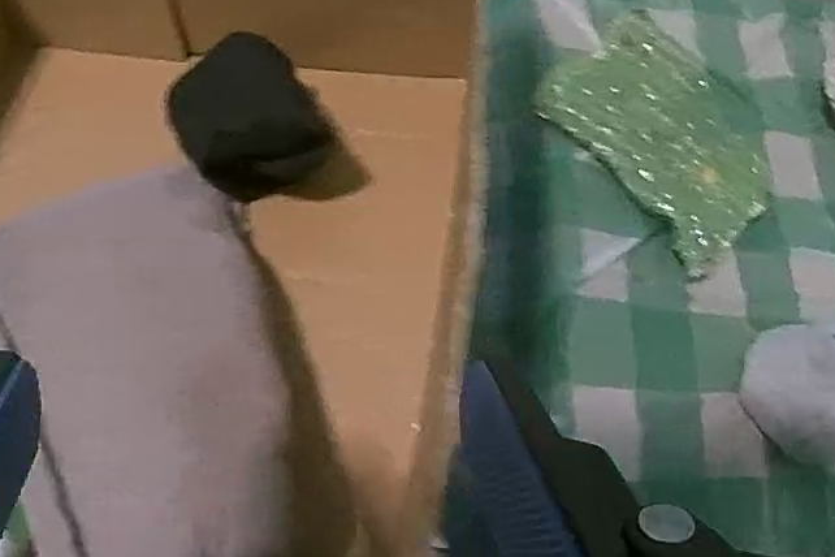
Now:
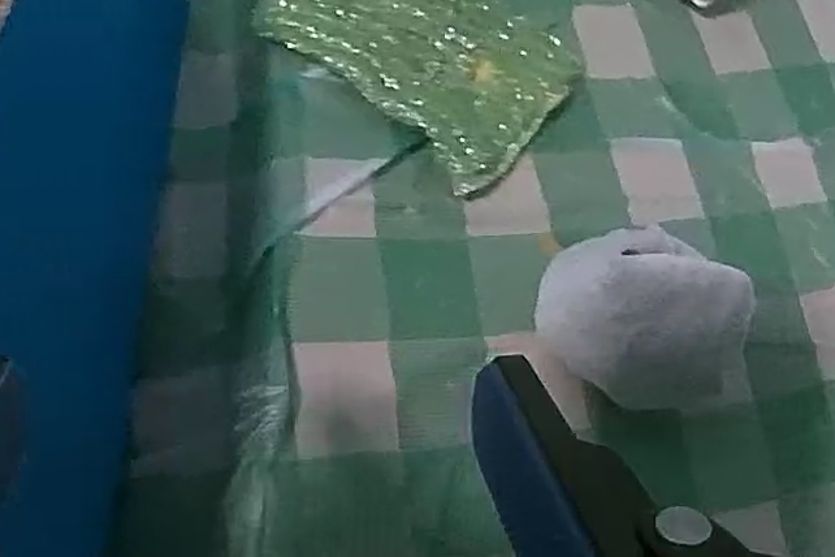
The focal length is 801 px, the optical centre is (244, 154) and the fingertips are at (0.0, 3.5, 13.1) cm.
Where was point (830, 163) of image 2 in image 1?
out of view
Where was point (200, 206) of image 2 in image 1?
[493, 256]
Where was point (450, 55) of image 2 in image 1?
[687, 159]
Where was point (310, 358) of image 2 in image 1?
[583, 398]
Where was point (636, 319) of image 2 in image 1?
[828, 393]
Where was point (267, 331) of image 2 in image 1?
[553, 371]
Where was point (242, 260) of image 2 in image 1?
[528, 309]
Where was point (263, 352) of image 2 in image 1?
[550, 388]
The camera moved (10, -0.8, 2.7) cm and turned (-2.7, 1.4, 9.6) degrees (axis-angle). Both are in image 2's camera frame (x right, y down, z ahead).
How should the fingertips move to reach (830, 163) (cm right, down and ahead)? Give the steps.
In image 1: out of view, so can't triangulate
Estimated depth ~ 25.0 cm
Right of the camera ~ 22.8 cm
Down from the camera ~ 0.3 cm
Offset = (right, down, depth) - fingertips = (22.8, 0.3, 25.0) - (0.0, 3.5, 13.1) = (22.8, -3.2, 11.9) cm
Between the fingers? no
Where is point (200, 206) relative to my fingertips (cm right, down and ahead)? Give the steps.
In image 1: (493, 256)
Lens distortion: small
Without the rotation = (493, 256) rotated by (2.7, -1.4, -9.6) degrees = (481, 177)
Parallax in x = 481 - 200 = 281 px
Pixels from centre = 481 - 244 = 237 px
Depth = (focal length * move right - pixels from centre * move ahead) / parallax = (801 * 10 - 237 * 2.7) / 281 = (8010 - 639.9) / 281 = 7370.1 / 281 = 26.2 cm
Right of the camera = (x - centre x) * depth / focal length = (200 - 244) * 26.2 / 801 = -1.4 cm
Down from the camera = (y - centre y) * depth / focal length = (206 - 154) * 26.2 / 801 = 1.7 cm
Offset = (right, down, depth) - fingertips = (-1.4, 1.7, 26.2) - (0.0, 3.5, 13.1) = (-1.4, -1.8, 13.1) cm
Between the fingers? no
